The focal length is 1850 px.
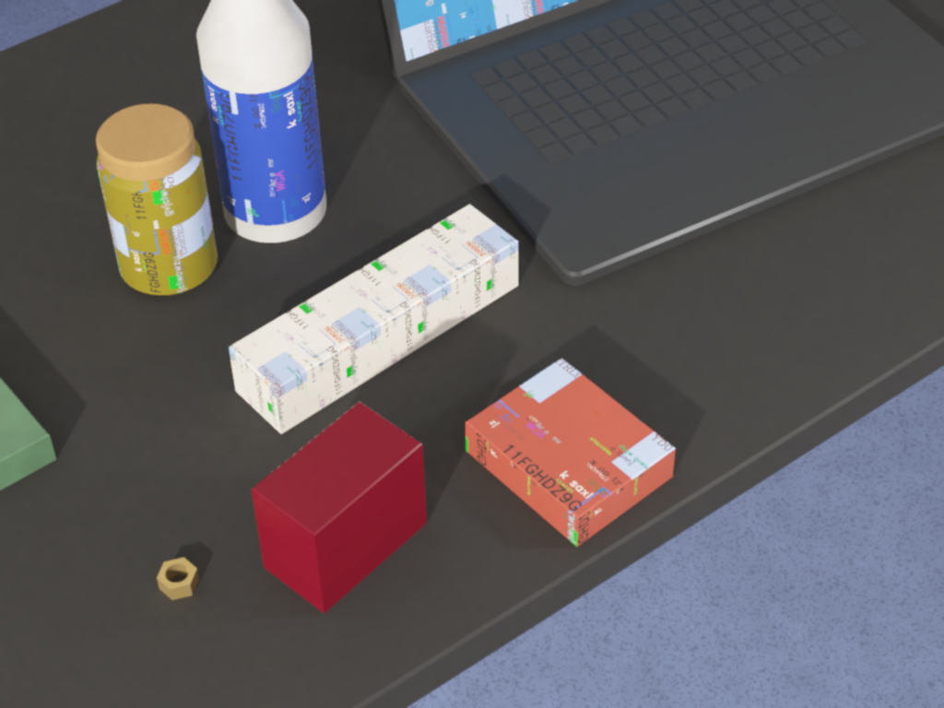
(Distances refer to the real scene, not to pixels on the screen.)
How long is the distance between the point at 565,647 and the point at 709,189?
0.948 meters

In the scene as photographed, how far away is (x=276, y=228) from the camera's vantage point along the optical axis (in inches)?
47.16

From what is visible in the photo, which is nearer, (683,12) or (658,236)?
(658,236)

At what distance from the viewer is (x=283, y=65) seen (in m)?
1.110

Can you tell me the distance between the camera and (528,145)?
1.251 metres

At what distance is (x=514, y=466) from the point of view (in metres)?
1.042

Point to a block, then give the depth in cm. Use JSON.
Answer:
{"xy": [340, 505], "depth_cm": 96.6}

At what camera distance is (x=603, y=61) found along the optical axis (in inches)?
51.65

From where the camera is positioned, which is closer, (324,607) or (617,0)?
(324,607)

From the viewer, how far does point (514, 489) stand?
1.057 meters

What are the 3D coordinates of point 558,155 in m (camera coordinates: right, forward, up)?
(0.058, 1.242, 0.133)

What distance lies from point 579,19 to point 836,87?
0.194 metres

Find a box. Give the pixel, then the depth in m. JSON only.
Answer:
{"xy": [570, 451], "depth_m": 1.046}

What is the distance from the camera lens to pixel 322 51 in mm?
1345

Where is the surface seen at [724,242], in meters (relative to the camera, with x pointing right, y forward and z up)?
(0.163, 1.200, 0.072)

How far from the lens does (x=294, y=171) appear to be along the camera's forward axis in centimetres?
117.0

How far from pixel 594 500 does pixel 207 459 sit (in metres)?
0.230

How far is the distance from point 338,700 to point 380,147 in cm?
44.3

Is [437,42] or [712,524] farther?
[712,524]
